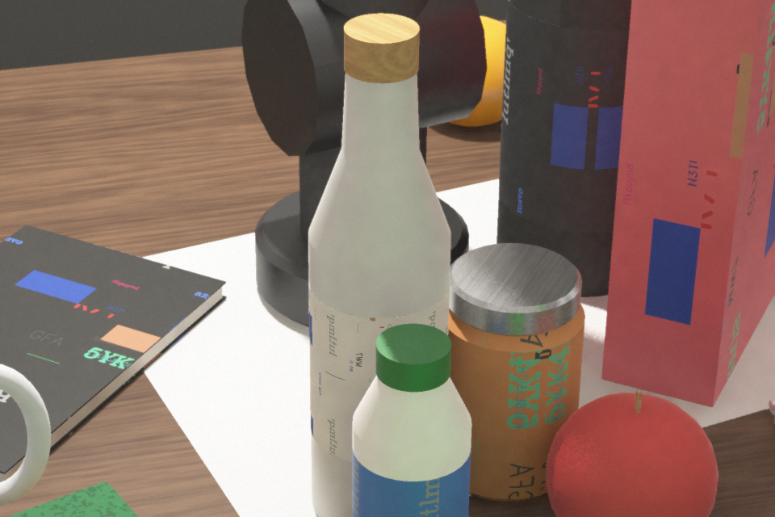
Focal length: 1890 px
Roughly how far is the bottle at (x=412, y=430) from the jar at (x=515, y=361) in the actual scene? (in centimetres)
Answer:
About 8.6 cm
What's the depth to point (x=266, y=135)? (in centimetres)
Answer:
About 118.3 cm
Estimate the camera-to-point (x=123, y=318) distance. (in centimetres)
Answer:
About 97.4 cm
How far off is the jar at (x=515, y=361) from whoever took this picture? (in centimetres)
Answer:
About 81.5 cm
